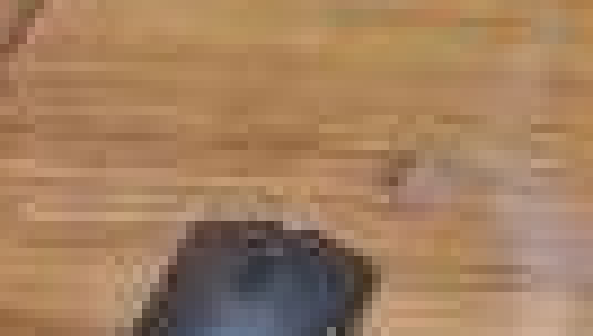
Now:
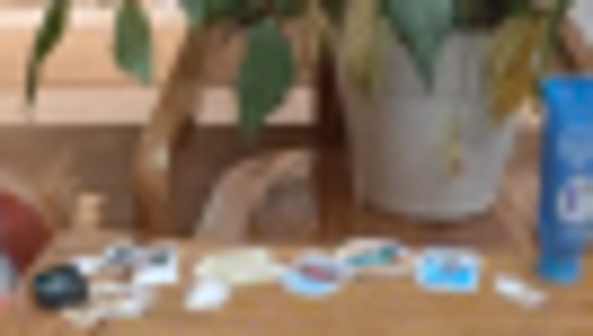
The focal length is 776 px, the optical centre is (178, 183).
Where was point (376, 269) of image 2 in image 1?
out of view
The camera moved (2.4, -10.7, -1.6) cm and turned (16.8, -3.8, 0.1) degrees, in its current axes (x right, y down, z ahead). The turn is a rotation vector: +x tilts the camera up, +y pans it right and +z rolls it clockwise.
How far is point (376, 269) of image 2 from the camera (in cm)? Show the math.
Same point in image 1: out of view, so can't triangulate
Depth by eye: about 59.9 cm
